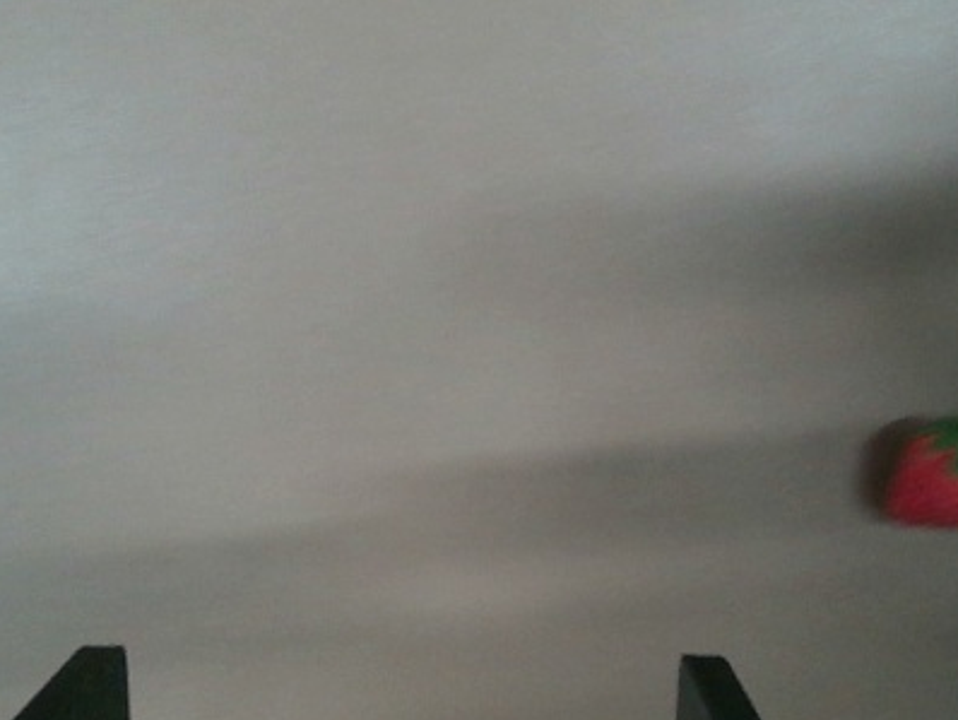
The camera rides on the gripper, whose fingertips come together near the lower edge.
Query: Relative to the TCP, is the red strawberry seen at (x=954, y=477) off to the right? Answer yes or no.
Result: Yes.
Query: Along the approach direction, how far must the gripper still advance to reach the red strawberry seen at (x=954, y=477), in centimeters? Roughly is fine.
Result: 10 cm more.
